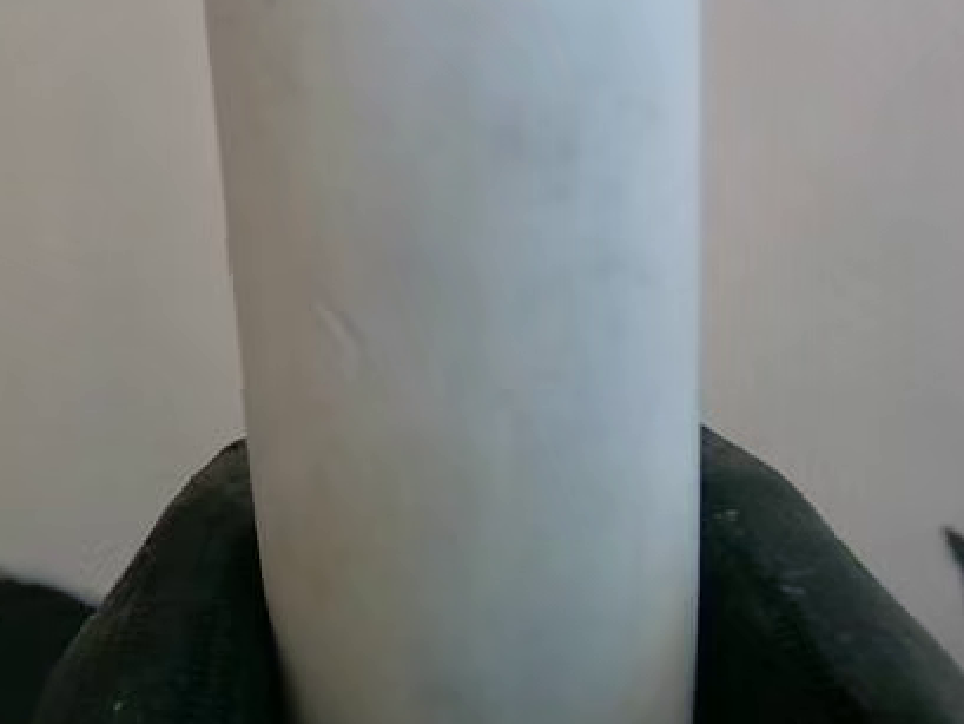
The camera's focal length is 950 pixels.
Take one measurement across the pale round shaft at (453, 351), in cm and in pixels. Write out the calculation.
True span ≈ 3.0 cm
Edges: (243, 351), (696, 351)
Span in the image = 696 − 243 = 453 px
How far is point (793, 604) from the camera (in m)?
0.061
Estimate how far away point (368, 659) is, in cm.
6.1
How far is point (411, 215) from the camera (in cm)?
5.6
